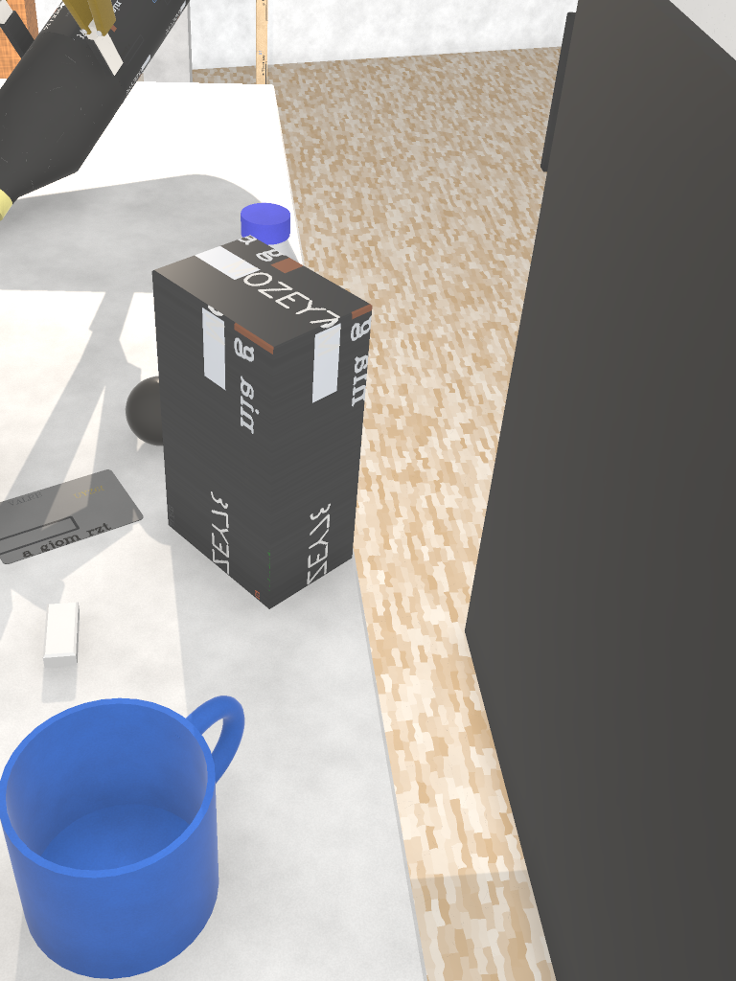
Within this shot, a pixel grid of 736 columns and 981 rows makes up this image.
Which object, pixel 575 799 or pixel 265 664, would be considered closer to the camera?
pixel 265 664

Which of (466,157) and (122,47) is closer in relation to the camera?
(122,47)

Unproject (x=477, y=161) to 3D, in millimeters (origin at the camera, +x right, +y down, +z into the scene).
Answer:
(344, -1031, 3443)

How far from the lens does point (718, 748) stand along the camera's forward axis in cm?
94.3

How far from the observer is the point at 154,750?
1.573 feet

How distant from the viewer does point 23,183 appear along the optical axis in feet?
3.041

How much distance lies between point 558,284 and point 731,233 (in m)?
0.449

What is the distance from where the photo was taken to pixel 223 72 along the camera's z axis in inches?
153.37

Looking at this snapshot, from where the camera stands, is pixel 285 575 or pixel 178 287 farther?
pixel 285 575

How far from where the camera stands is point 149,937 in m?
0.436

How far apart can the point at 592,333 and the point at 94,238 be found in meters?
0.562

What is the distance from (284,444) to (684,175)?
0.595 m

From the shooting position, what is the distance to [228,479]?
0.585m

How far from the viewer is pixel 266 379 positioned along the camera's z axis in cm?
51.8

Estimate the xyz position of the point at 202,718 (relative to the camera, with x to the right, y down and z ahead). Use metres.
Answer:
(-0.071, 0.097, 0.470)

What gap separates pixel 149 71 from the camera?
6.854 ft

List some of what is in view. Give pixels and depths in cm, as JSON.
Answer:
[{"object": "mug", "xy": [113, 817], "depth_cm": 50.1}, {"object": "box", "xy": [261, 413], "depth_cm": 53.4}]

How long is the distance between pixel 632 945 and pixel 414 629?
793mm
